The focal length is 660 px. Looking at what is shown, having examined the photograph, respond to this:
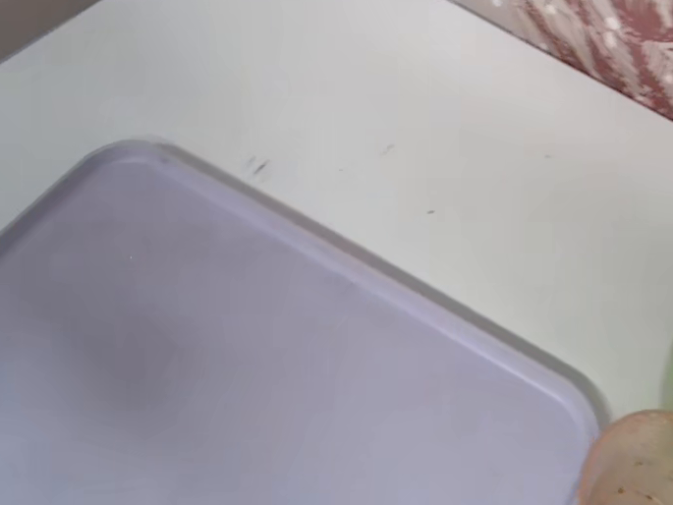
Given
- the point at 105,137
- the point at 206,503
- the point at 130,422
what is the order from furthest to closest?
the point at 105,137, the point at 130,422, the point at 206,503

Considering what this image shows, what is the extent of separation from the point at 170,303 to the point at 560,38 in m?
0.338

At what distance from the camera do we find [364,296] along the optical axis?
1.369 feet

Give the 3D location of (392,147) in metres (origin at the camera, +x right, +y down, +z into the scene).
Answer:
(0.043, -0.071, 0.475)

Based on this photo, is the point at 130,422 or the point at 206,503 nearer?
the point at 206,503

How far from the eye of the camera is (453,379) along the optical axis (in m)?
0.381

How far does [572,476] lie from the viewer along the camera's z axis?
0.341 meters

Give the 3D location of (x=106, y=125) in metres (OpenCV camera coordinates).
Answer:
(-0.160, -0.089, 0.529)

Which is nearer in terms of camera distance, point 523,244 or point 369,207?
point 523,244

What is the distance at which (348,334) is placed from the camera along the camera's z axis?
0.407 m

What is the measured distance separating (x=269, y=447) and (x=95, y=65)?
33.3 cm

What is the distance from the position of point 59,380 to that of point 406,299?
199 millimetres

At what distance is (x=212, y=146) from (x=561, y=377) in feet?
0.948

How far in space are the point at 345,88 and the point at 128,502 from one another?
0.954 feet

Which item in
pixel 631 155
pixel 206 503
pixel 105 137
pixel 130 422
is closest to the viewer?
pixel 206 503

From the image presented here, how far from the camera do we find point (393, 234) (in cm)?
43.9

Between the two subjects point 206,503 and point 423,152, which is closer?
point 206,503

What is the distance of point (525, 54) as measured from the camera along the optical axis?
1.642ft

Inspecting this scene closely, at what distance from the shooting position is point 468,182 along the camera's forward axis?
17.69 inches

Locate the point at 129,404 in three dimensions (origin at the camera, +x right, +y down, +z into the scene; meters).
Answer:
(-0.108, 0.077, 0.411)

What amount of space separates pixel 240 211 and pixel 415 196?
11.5cm

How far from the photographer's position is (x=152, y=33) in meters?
0.575

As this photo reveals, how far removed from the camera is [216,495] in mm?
376
